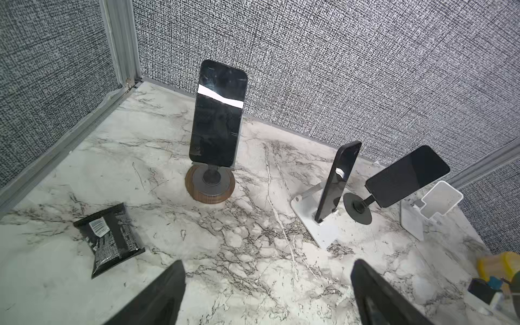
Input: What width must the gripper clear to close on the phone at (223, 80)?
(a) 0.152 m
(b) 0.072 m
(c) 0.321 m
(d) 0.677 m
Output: b
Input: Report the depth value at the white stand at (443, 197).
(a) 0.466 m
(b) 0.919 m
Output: a
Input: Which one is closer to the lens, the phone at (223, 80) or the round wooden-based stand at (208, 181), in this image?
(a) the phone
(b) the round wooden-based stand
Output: a
